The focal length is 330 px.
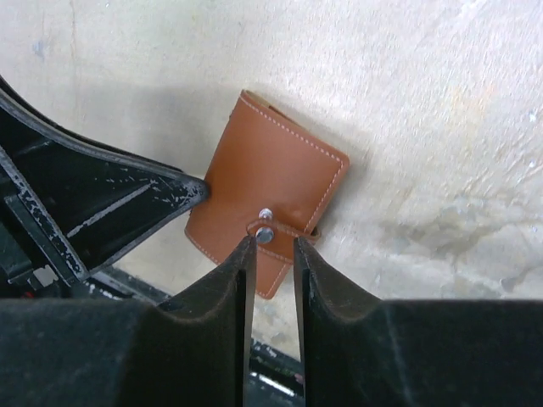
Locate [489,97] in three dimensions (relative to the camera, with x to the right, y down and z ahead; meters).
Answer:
(0.093, -0.048, 0.143)

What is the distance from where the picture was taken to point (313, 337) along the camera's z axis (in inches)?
3.29

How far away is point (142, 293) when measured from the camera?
0.978ft

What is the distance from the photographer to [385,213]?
0.18 meters

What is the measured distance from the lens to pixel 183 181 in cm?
18.7

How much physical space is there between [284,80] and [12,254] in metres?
0.16

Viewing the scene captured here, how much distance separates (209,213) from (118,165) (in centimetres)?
6.4

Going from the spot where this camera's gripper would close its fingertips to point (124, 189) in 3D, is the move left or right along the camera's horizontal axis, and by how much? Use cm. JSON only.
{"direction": "left", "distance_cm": 7.7}

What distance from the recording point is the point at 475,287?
16.4cm

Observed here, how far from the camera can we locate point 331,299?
7.9 cm

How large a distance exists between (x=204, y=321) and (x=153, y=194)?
0.14m

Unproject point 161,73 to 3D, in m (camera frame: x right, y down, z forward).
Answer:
(-0.079, -0.092, 0.227)

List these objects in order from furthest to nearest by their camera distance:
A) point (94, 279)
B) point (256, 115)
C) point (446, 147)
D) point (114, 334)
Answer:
point (94, 279) → point (256, 115) → point (446, 147) → point (114, 334)

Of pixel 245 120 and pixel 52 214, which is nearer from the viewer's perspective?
pixel 52 214

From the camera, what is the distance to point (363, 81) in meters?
0.17

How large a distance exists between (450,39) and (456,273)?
0.363ft

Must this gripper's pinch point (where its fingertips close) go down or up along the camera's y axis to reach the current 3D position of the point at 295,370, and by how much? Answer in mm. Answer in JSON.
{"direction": "down", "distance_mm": 99}

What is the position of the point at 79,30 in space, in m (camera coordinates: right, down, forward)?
(-0.154, -0.138, 0.256)

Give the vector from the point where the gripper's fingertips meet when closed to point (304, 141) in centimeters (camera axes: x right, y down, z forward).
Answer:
(1.5, -4.9, 1.8)

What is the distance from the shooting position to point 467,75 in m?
0.15

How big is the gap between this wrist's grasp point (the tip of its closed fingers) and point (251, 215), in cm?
4.7

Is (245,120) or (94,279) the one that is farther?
(94,279)

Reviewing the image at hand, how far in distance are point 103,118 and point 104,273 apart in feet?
0.48

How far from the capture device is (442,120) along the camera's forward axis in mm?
154

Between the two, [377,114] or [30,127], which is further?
[377,114]

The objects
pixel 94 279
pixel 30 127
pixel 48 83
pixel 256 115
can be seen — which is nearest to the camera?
pixel 30 127

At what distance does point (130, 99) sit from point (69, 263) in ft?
0.47
